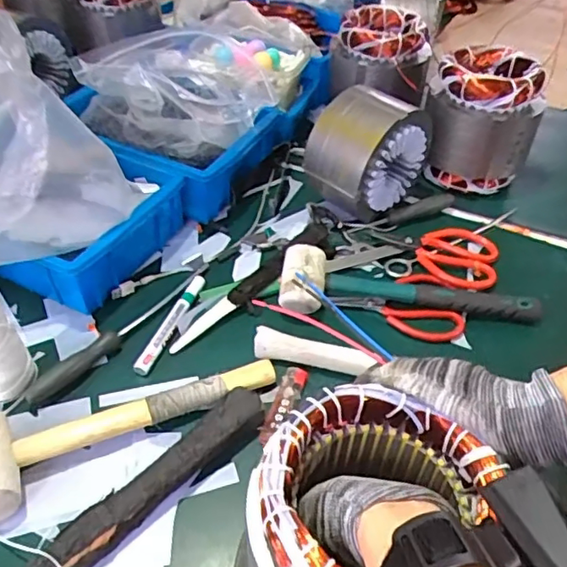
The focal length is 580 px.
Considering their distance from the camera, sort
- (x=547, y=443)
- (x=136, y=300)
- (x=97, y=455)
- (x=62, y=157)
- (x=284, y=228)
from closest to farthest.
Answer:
(x=547, y=443) → (x=97, y=455) → (x=62, y=157) → (x=136, y=300) → (x=284, y=228)

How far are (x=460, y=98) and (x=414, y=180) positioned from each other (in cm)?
11.5

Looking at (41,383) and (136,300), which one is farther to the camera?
(136,300)

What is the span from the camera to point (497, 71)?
0.776 meters

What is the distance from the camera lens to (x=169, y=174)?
682 mm

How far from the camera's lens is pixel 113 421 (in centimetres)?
51.9

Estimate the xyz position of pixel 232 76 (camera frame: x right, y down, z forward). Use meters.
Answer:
(-0.071, -0.288, 0.802)

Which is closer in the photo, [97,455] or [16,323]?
[97,455]

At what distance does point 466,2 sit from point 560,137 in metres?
0.564

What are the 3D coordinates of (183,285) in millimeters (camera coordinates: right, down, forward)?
(-117, 2, 671)

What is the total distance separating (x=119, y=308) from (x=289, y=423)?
354mm

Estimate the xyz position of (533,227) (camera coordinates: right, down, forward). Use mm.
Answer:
(327, -74, 754)

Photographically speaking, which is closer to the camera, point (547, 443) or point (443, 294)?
point (547, 443)

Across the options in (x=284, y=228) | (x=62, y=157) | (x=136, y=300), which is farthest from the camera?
(x=284, y=228)

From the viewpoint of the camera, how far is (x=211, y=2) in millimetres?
961

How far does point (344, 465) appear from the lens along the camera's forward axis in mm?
418

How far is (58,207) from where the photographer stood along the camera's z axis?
649 mm

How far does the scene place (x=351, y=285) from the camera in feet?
2.107

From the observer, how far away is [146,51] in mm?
739

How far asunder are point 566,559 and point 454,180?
0.609 metres

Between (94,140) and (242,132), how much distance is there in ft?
0.697

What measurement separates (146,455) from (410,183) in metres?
0.471

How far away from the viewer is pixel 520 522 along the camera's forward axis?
277 mm
